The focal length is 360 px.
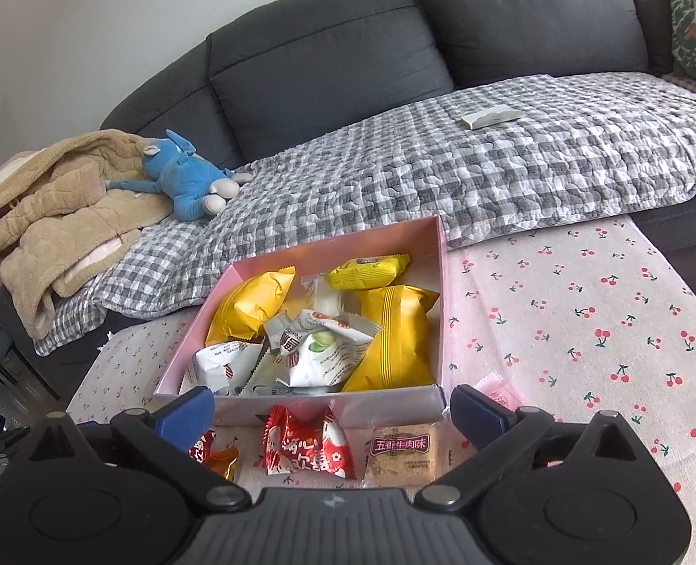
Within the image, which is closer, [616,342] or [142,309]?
[616,342]

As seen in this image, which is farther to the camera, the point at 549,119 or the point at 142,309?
the point at 142,309

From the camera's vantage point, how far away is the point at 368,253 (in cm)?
37.5

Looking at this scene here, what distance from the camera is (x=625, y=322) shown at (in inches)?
8.52

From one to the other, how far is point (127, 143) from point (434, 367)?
3.411 ft

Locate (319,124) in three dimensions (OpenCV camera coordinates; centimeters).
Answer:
(-6.4, -36.8, 79.5)

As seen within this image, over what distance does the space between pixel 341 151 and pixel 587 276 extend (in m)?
0.49

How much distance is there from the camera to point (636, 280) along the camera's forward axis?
24.0 cm

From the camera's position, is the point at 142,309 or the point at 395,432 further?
the point at 142,309

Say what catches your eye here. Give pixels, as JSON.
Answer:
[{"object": "pink wafer pack", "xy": [500, 395]}]

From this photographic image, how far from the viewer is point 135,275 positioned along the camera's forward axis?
560 millimetres

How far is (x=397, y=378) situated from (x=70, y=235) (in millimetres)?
796

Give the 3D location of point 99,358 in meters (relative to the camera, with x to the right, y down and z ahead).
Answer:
(-0.406, 0.120, 0.489)

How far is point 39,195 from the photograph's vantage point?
0.67 m

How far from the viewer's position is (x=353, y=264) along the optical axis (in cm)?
31.6

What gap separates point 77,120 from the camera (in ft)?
3.60

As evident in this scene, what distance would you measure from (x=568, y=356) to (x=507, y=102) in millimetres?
464

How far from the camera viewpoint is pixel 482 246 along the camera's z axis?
1.166 ft
